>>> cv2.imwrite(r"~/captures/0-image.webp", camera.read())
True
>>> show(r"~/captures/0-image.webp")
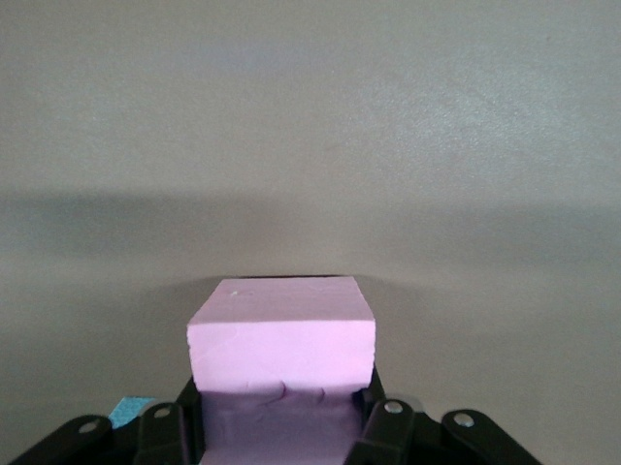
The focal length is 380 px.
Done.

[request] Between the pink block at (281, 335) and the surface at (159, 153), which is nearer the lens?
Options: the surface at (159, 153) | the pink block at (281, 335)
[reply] the pink block at (281, 335)
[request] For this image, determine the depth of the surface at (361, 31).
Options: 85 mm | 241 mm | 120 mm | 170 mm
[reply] 170 mm
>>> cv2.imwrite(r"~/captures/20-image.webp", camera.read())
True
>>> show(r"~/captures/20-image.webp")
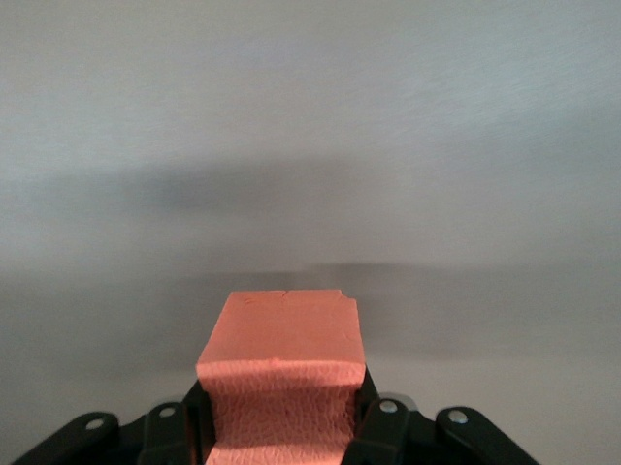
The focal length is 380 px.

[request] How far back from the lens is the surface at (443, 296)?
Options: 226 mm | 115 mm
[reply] 226 mm
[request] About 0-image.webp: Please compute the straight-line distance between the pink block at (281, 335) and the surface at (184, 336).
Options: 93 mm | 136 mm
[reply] 93 mm
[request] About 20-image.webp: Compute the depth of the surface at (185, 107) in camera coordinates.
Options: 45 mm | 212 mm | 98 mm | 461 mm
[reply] 212 mm
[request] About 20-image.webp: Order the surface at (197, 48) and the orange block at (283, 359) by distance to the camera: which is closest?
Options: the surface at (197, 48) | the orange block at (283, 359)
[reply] the orange block at (283, 359)
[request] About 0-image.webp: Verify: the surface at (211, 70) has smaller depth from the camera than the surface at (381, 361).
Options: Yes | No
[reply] Yes
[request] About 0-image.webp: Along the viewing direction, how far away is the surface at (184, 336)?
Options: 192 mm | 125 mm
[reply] 192 mm
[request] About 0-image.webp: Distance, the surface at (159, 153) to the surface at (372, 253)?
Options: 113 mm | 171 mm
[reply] 113 mm
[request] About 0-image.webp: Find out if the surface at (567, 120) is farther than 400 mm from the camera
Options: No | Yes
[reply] No
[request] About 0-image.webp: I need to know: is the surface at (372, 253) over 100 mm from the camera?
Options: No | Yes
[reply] Yes
